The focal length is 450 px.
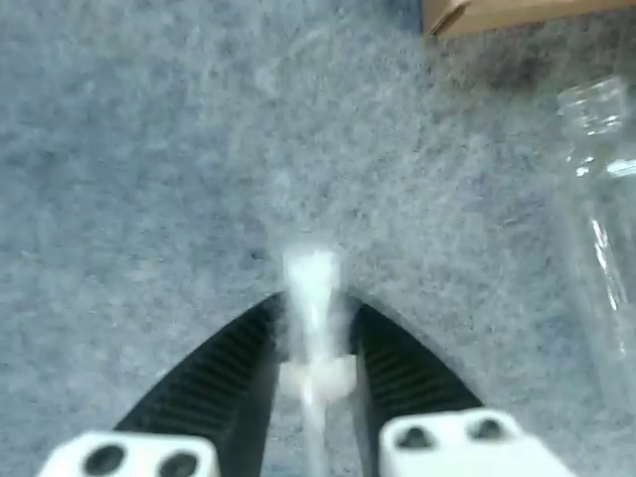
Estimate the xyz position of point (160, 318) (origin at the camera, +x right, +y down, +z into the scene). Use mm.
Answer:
(-64, 33, 185)

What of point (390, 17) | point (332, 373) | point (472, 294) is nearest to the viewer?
point (332, 373)

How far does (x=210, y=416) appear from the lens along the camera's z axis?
86 millimetres

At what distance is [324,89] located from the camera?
0.161 m

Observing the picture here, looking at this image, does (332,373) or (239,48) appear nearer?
(332,373)

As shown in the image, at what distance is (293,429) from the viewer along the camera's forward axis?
19.4 centimetres

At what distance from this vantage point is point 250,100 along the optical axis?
163 millimetres

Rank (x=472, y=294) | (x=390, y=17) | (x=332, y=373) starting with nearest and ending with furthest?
(x=332, y=373), (x=390, y=17), (x=472, y=294)

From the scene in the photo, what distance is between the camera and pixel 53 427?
201 mm

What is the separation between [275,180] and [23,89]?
0.325 feet

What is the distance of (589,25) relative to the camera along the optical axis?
15.1cm

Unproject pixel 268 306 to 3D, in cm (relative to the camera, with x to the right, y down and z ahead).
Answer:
(-1.4, 2.0, 12.7)

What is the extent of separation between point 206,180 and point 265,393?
0.297ft

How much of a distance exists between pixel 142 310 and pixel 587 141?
181 millimetres

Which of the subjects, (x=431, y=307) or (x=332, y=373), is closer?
(x=332, y=373)

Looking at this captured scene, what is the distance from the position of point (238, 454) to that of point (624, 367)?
0.548 feet

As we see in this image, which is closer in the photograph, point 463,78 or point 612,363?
point 463,78

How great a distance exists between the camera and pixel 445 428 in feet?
0.257

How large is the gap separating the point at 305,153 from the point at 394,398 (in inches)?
3.96

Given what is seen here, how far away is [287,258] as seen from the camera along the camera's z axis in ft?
0.578

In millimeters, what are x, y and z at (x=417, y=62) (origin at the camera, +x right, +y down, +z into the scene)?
(35, -61, 157)

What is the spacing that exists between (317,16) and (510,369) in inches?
6.02

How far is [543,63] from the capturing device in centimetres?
15.5
